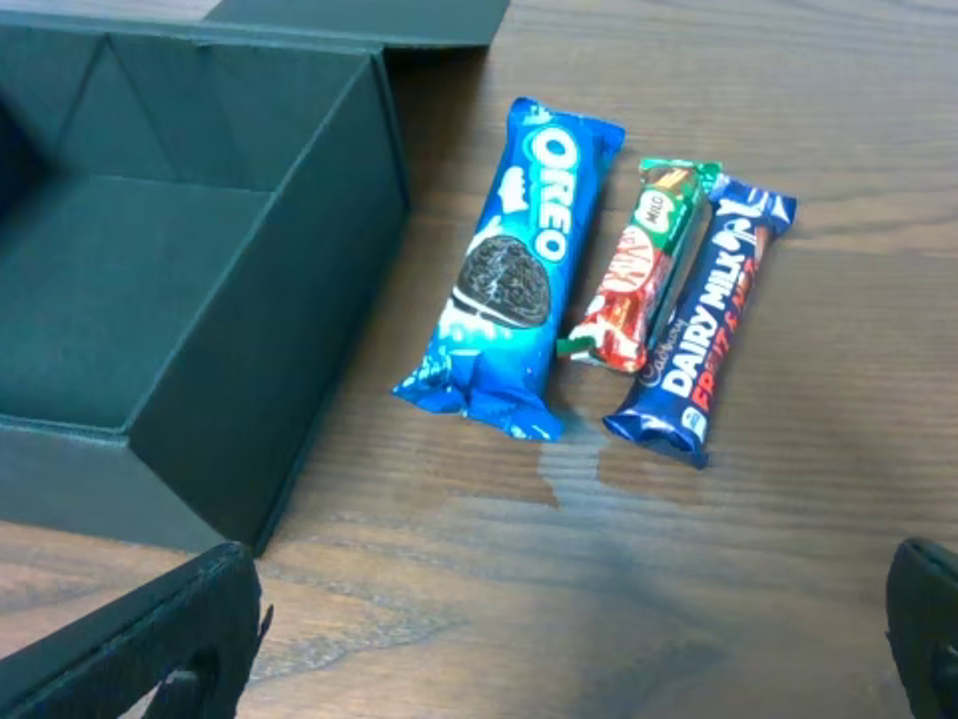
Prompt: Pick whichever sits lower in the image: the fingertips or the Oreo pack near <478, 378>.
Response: the fingertips

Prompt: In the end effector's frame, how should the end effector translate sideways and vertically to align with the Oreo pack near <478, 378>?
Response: left: 1.1 in / down: 1.0 in

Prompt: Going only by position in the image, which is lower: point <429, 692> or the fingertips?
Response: point <429, 692>

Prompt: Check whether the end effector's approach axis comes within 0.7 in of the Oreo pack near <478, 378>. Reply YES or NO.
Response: NO

